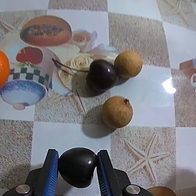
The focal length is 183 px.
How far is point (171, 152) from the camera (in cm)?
15.3
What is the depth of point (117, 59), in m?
0.152
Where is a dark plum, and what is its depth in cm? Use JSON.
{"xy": [77, 166], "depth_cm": 11.2}
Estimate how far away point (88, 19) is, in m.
0.180
